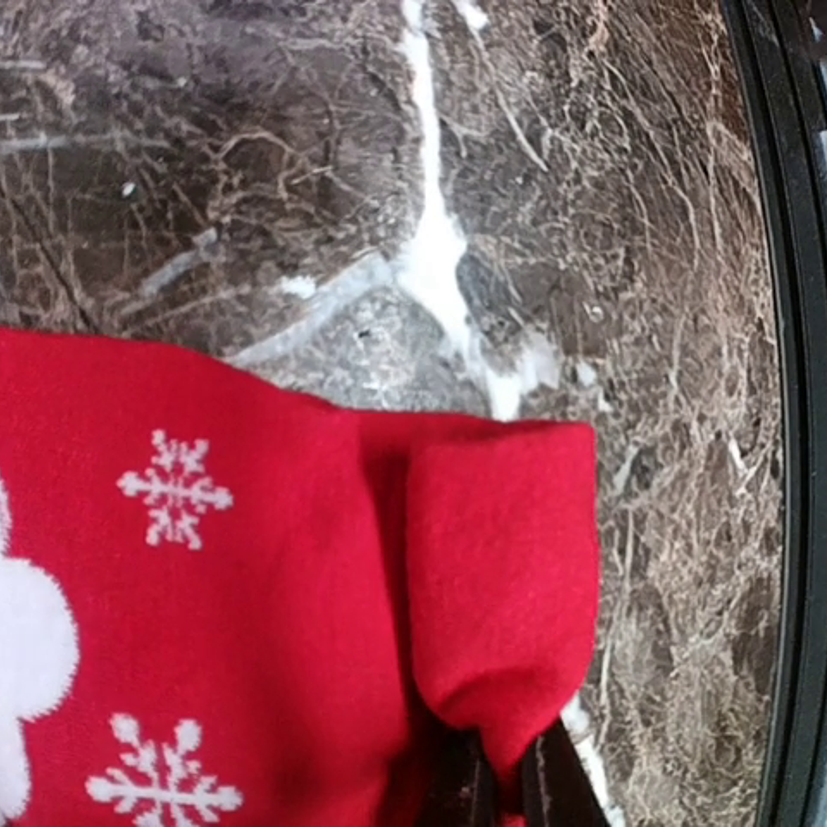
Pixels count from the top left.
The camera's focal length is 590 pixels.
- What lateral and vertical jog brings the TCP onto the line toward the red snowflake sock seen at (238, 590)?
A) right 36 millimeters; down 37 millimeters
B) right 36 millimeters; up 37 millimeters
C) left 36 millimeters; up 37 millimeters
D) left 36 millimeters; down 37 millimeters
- C) left 36 millimeters; up 37 millimeters
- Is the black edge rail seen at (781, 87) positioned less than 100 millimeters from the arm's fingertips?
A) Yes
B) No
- B) No
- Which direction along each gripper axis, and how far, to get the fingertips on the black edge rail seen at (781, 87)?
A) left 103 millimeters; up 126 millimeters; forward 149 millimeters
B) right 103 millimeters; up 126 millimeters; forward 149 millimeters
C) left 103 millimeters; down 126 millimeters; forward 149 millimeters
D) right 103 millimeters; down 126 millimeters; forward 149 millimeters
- B) right 103 millimeters; up 126 millimeters; forward 149 millimeters
